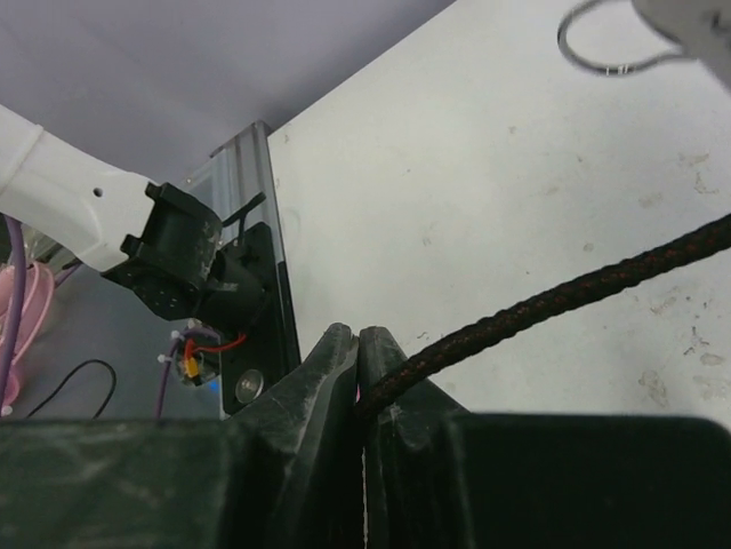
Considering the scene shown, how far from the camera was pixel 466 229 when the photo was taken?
1.294 feet

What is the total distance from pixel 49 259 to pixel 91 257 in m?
0.627

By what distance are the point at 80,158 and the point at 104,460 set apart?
0.360 meters

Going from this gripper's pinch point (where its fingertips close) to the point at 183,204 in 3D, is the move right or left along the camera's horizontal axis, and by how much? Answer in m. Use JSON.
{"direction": "left", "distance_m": 0.136}

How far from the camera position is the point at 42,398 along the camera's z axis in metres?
0.616

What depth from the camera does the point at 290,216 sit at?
0.527m

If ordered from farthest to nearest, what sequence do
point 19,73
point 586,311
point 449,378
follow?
1. point 19,73
2. point 449,378
3. point 586,311

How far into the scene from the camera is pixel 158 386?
1.658ft

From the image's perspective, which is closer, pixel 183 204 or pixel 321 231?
pixel 183 204

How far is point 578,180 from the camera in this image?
1.183 ft

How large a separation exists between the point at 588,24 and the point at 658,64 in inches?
3.40

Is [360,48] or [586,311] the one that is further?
[360,48]

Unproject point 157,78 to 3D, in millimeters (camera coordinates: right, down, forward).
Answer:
(-247, -233, 585)

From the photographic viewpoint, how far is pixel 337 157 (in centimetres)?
53.3

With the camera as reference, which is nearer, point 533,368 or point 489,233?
point 533,368

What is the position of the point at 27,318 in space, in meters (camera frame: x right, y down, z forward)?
(-0.432, 0.056, 0.630)

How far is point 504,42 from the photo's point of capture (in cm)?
47.5

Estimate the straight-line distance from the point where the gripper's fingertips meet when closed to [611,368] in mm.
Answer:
206

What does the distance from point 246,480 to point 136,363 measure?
565mm

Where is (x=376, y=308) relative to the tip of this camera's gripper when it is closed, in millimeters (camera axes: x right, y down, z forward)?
(11, 10, 257)

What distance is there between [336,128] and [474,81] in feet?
0.537

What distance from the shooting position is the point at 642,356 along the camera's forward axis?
0.283 m

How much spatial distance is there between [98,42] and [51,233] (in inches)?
12.60

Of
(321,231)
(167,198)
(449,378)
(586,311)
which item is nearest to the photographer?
(586,311)

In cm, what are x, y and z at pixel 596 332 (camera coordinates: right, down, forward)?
(14.2, 3.5, 30.3)

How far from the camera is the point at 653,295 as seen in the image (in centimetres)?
29.6

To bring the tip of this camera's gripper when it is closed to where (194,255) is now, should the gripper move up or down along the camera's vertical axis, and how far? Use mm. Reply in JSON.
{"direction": "up", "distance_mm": 32}
